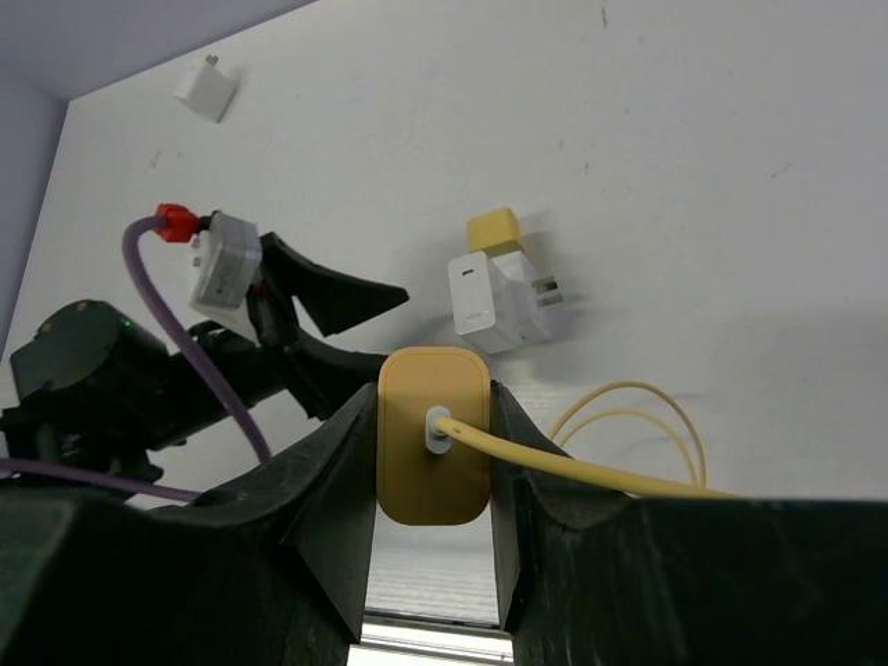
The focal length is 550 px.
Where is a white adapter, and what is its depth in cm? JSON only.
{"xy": [204, 89], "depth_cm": 67.7}
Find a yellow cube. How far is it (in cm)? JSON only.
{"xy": [494, 235], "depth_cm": 43.7}
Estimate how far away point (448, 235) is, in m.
0.516
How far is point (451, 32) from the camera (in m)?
0.582
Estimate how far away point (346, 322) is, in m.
0.450
